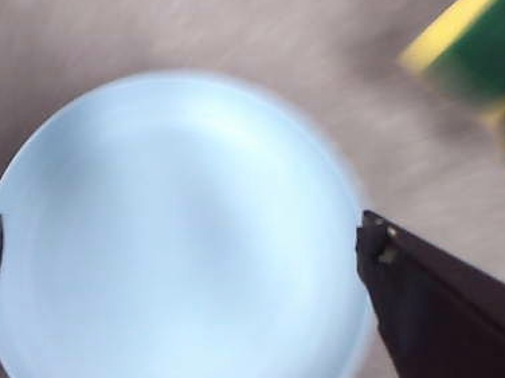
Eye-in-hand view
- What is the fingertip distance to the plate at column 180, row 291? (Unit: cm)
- Approx. 19.5 centimetres
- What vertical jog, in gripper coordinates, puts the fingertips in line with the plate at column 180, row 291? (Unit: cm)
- 12.7 centimetres down
